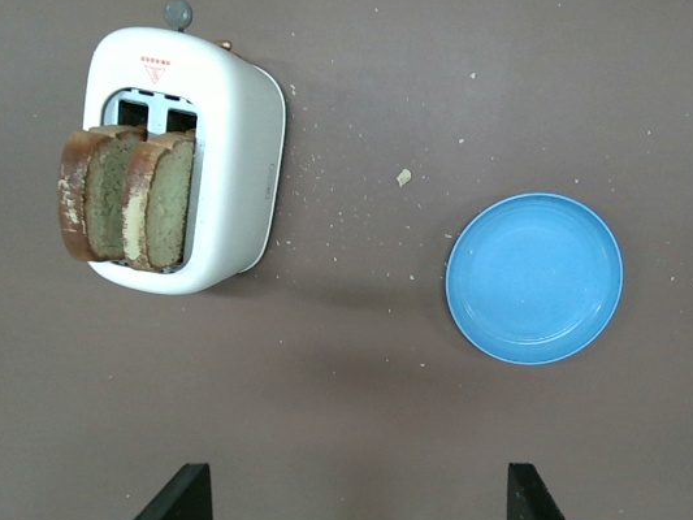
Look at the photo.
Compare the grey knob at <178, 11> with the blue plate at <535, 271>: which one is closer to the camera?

The grey knob

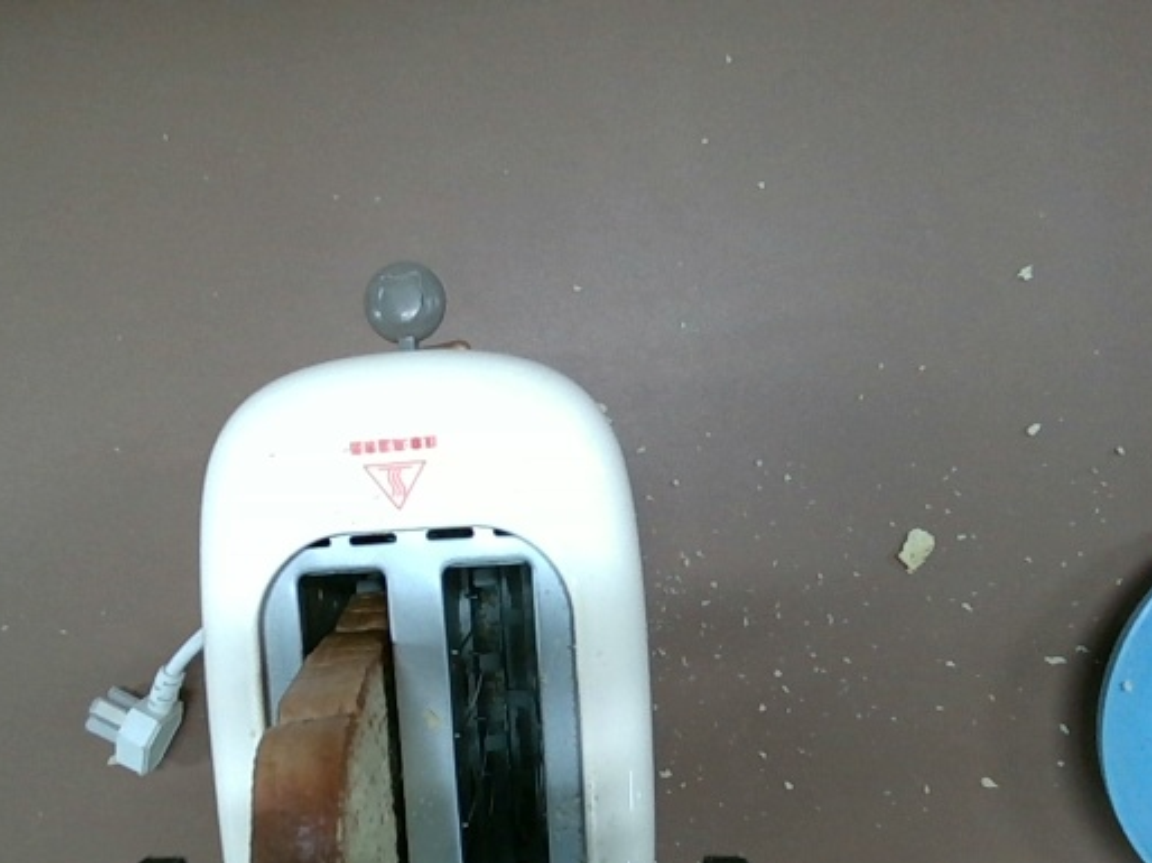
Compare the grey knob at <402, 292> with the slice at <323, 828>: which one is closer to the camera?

The slice

